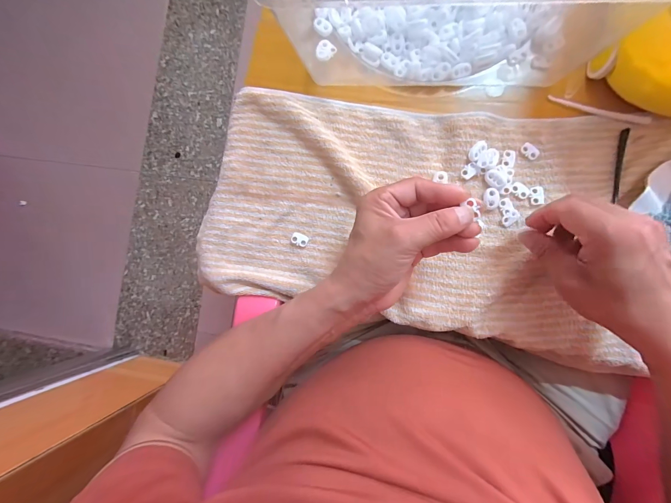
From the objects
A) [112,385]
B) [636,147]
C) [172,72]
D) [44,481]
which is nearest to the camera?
[636,147]

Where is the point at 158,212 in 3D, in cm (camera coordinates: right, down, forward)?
(-51.8, -11.4, 91.4)

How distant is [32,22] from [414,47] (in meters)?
1.489

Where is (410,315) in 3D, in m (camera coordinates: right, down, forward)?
(0.078, 0.067, 0.325)

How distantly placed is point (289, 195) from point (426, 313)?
19.6cm

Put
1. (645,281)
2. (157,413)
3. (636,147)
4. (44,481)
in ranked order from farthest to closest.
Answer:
(44,481)
(636,147)
(157,413)
(645,281)

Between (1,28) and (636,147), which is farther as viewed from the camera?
(1,28)

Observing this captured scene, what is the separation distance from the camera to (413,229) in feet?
0.750

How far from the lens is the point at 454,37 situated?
32.2 cm

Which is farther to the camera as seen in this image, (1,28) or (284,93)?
(1,28)

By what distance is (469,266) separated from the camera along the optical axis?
0.325m

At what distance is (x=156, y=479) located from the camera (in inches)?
9.39

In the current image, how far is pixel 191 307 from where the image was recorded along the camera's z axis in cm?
88.2

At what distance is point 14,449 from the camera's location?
462 millimetres

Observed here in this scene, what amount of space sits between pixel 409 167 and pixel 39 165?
1.434m

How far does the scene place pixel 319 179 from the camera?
346 millimetres

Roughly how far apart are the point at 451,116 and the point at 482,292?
187mm

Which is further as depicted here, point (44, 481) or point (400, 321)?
point (44, 481)

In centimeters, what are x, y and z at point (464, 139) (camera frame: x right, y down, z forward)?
(13.3, -11.5, 32.1)

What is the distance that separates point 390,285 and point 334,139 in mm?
183

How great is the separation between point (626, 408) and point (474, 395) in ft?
0.732

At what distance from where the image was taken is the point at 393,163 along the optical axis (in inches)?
13.35

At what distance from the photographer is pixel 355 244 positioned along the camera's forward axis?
0.252 meters
